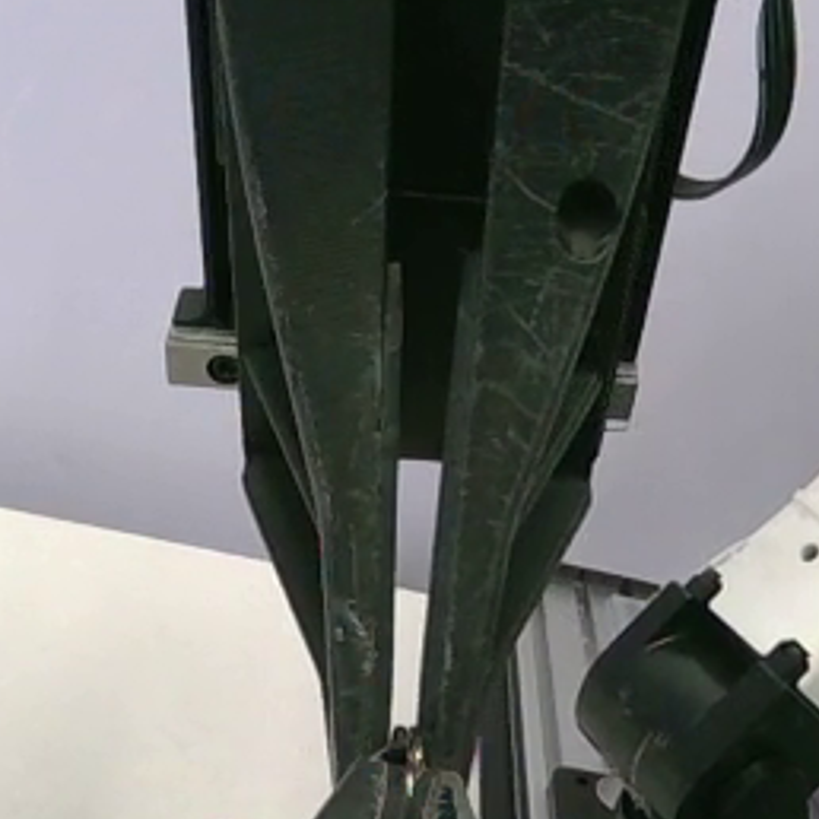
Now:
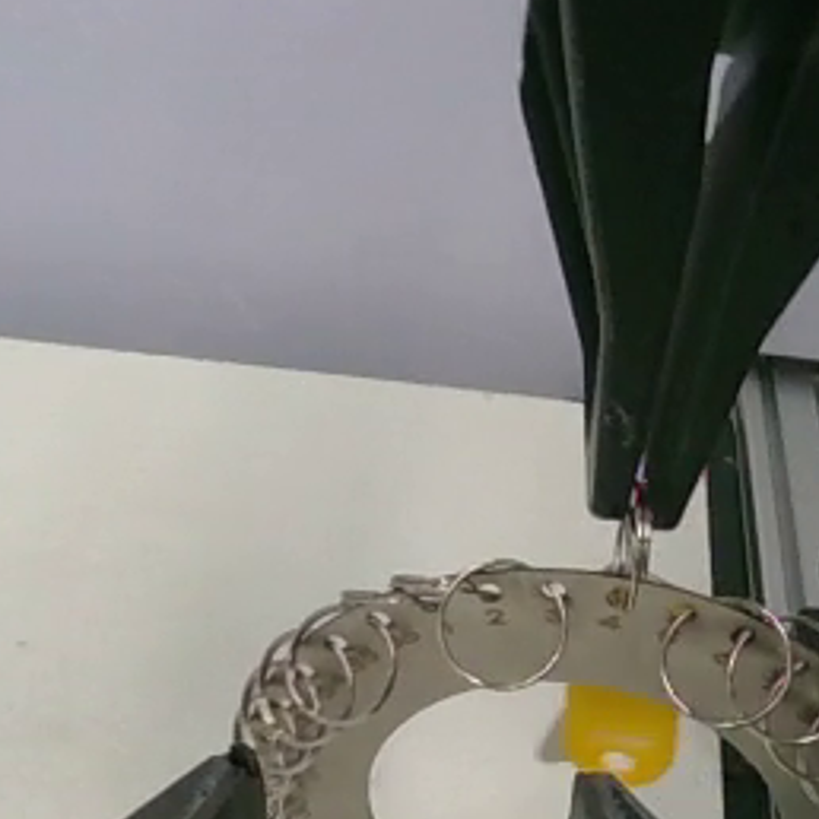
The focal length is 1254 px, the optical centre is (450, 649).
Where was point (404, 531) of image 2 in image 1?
[195, 672]
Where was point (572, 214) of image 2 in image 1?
moved
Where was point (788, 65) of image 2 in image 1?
moved
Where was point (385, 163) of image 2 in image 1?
hidden
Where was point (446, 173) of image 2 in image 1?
hidden
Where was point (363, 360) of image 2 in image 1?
[165, 529]
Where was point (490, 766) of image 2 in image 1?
out of view
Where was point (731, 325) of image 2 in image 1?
moved
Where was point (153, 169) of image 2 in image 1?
out of view
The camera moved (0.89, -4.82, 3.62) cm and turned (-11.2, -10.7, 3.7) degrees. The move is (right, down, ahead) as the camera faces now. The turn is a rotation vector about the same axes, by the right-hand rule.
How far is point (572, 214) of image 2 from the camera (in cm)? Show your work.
Same point in image 1: it moved, so can't triangulate
Estimated depth ≈ 20.3 cm
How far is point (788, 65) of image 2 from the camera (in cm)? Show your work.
Same point in image 1: it moved, so can't triangulate
Estimated depth ≈ 14.9 cm
